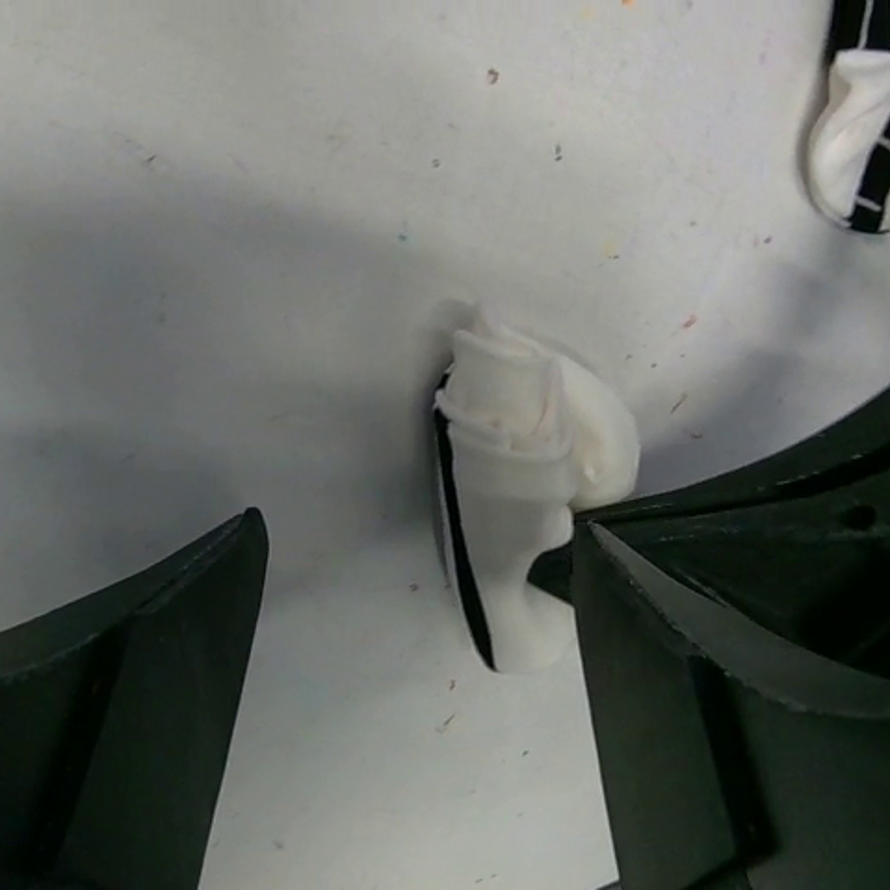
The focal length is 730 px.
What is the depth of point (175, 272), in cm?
13.4
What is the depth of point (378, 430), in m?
0.173
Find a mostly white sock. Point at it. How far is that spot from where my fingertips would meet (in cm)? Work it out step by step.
Where the fingertips would meet: pixel (418, 535), depth: about 14.9 cm
Mostly white sock: pixel (537, 443), depth: about 17.0 cm
Ahead = object depth - fingertip depth = 17.0 - 14.9 = 2.1 cm
Right of the fingertips: about 2.7 cm
Down from the fingertips: about -1.9 cm
Total distance = sqrt(ahead^2 + right^2 + down^2) = sqrt(2.1^2 + 2.7^2 + (-1.9)^2) = 3.9 cm
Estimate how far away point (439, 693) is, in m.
0.219
